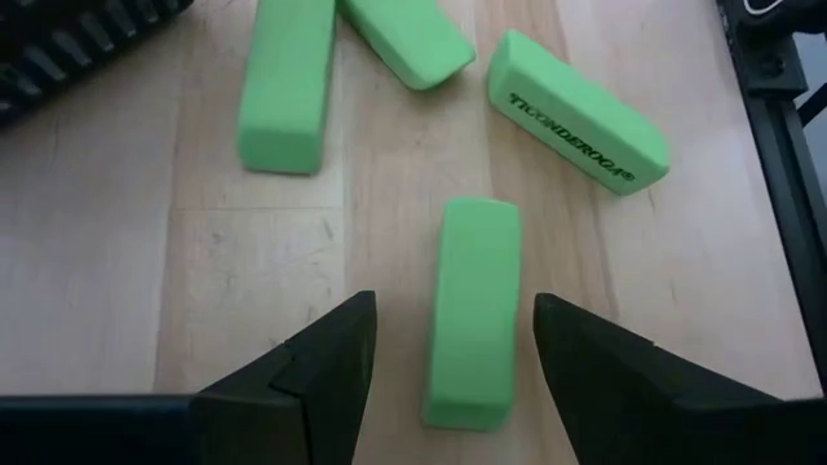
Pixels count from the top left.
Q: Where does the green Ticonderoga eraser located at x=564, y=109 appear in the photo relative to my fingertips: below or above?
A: Above.
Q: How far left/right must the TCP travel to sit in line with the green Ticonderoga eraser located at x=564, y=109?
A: 30 mm to the right.
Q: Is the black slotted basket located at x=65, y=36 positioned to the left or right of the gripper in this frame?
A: Left.
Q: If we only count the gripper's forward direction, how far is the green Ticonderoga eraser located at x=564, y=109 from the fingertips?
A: 23 mm.
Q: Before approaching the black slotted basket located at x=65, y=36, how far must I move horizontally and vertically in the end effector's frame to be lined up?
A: 92 mm to the left and 66 mm up.
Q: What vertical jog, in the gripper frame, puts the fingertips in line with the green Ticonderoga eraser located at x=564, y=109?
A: 49 mm up.
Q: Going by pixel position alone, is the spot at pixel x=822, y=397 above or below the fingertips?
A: Below.
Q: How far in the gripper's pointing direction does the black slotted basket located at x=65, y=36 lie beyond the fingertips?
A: 10 mm.
